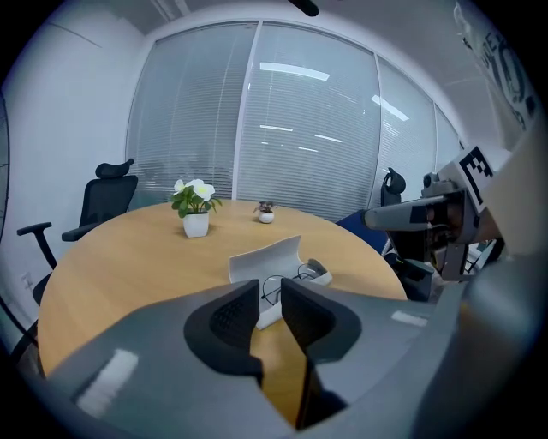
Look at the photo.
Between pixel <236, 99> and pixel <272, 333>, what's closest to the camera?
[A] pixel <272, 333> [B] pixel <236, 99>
A

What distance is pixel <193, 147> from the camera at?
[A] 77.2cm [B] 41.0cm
A

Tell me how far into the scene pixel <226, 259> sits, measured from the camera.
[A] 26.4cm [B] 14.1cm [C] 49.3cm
A

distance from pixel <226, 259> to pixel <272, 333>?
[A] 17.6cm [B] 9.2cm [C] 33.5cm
A

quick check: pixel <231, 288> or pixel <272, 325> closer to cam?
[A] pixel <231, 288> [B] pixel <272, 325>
A

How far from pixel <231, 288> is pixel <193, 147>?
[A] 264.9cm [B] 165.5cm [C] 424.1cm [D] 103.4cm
D

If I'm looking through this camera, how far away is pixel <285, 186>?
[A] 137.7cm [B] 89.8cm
B

